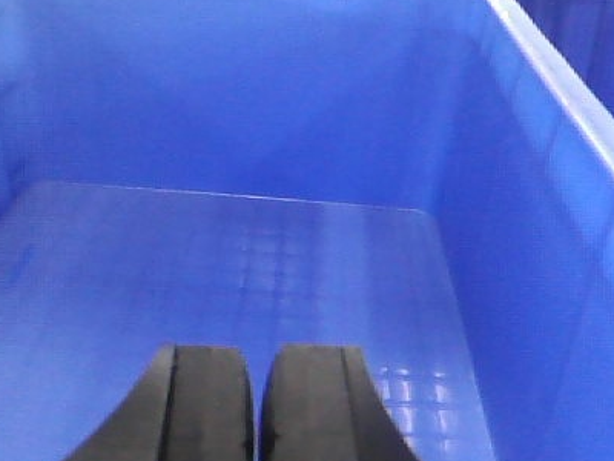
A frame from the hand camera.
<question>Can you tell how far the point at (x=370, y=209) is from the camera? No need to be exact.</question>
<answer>about 21 inches</answer>
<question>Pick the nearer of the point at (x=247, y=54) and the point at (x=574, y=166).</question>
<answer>the point at (x=574, y=166)</answer>
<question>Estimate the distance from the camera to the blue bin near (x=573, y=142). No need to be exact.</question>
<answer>about 12 inches</answer>
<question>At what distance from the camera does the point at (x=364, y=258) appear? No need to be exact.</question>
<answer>about 19 inches</answer>
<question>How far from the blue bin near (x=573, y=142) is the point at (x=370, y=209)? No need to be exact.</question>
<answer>about 9 inches</answer>
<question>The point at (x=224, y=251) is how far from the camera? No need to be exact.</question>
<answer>about 19 inches</answer>
